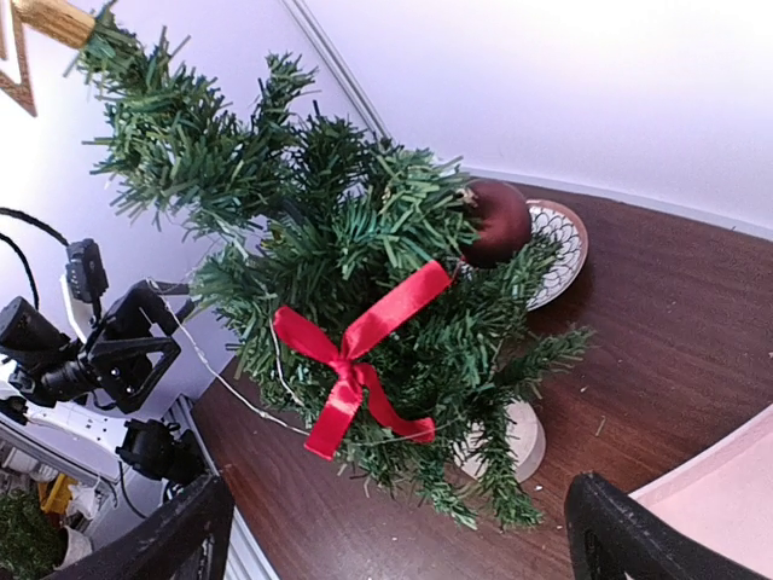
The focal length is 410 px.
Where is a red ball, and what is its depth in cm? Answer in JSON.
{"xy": [498, 208], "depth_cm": 19.4}
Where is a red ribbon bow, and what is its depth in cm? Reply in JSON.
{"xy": [298, 332], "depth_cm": 16.2}
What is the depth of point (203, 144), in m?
0.134
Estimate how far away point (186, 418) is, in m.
0.717
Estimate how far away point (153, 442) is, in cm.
52.4
